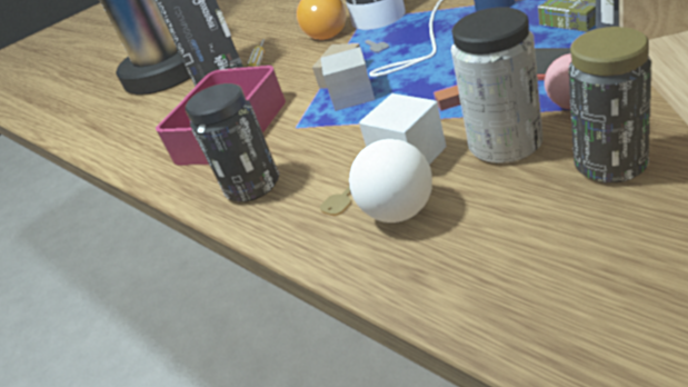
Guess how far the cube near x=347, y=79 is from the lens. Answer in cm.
~71 centimeters.
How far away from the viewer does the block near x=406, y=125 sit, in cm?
~56 centimeters.
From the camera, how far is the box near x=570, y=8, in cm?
~73 centimeters.
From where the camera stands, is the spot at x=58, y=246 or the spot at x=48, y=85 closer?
The spot at x=48, y=85.
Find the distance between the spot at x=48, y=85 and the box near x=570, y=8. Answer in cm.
~89 centimeters.
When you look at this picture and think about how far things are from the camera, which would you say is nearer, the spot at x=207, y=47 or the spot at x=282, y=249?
The spot at x=282, y=249.
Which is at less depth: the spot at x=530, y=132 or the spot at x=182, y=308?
The spot at x=530, y=132.
